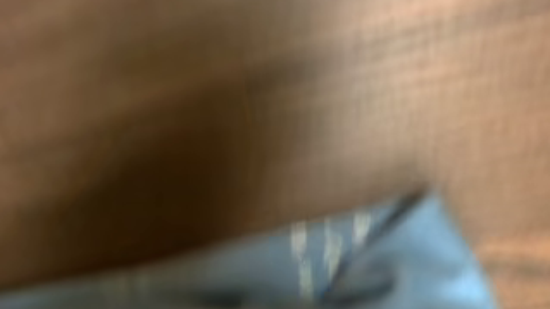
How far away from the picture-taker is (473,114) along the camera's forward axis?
0.163 meters

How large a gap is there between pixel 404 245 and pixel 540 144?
5.3cm

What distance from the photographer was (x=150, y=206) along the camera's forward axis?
0.170 meters

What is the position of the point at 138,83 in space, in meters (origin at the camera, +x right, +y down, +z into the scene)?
(-0.037, -0.019, 0.165)

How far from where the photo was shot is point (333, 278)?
159 mm

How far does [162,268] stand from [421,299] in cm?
7.7

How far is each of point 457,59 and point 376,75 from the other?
0.95 inches

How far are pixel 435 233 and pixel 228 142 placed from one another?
0.216ft

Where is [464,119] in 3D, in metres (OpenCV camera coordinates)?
(0.057, -0.010, 0.163)

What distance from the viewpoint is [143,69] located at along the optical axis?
6.49 inches

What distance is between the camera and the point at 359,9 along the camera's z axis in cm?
16.0

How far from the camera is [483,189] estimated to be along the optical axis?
166 mm

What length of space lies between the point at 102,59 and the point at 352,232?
84 mm

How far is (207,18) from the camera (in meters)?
0.162

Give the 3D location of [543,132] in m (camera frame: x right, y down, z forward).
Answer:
(0.082, -0.007, 0.163)

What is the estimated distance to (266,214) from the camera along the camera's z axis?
16.9 cm

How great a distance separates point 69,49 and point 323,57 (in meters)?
0.069

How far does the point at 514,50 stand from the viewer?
160 mm
